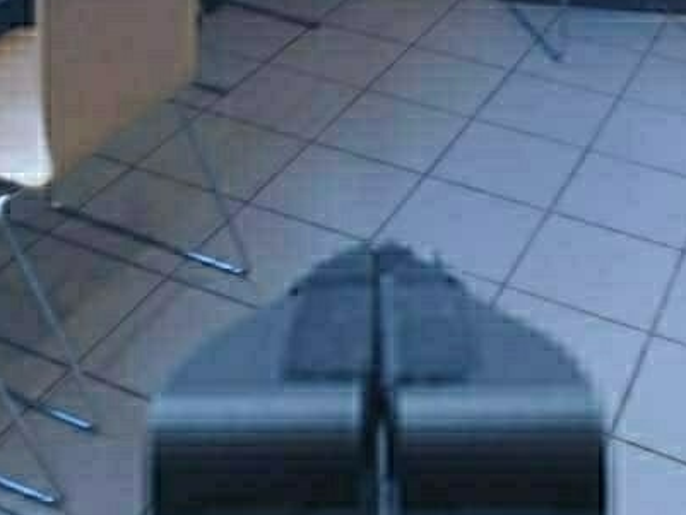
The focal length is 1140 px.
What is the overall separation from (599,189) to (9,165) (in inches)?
46.58

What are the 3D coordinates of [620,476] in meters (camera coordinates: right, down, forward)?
(0.410, 0.325, 1.674)

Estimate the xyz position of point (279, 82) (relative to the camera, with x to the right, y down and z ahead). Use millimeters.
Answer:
(-143, -397, 2585)

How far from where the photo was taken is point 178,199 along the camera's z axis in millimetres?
2218

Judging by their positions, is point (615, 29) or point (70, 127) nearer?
point (70, 127)

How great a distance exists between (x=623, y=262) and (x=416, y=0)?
113.7 cm

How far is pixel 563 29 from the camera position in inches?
108.51

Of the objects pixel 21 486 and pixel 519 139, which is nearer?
pixel 21 486

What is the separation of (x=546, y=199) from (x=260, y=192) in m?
0.56

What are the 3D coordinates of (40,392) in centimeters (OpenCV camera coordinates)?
(-47.0, 21.0, 179.7)

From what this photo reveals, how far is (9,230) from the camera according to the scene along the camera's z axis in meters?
1.61

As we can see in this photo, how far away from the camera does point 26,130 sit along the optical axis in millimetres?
1658

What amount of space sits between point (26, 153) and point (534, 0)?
5.617 feet

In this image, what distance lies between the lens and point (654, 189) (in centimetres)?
226.5

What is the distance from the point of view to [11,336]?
6.222ft

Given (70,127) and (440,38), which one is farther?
(440,38)

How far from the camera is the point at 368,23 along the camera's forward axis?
2.83 meters

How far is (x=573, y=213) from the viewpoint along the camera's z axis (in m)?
2.20

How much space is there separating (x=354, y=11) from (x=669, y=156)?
3.052 feet

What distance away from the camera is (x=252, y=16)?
284.6 cm

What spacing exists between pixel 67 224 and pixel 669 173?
1201 mm
